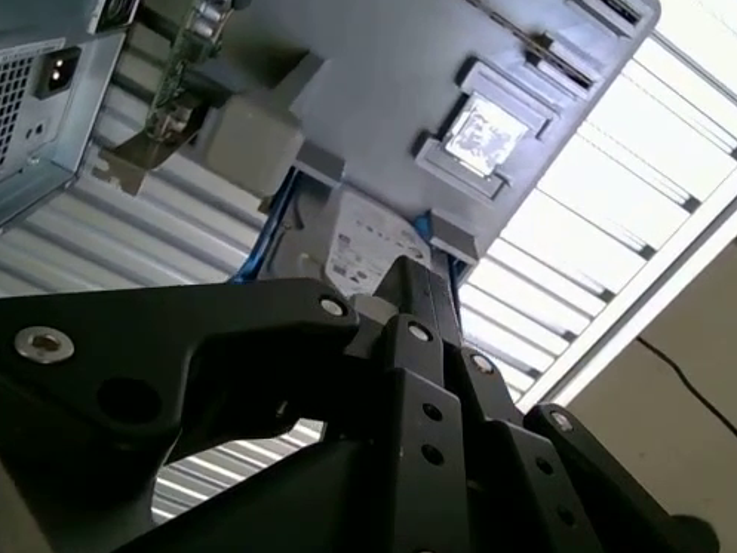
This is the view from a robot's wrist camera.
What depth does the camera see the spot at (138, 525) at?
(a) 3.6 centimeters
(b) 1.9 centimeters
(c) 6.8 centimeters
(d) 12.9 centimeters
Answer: c
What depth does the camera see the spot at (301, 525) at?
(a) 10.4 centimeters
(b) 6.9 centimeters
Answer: b
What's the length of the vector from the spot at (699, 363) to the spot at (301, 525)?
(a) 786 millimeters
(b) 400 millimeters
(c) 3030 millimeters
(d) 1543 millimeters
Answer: d
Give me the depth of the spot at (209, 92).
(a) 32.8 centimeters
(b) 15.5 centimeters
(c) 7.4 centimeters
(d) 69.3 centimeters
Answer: a
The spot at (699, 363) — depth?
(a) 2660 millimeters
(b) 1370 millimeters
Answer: b
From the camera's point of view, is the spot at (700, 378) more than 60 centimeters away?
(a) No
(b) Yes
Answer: b
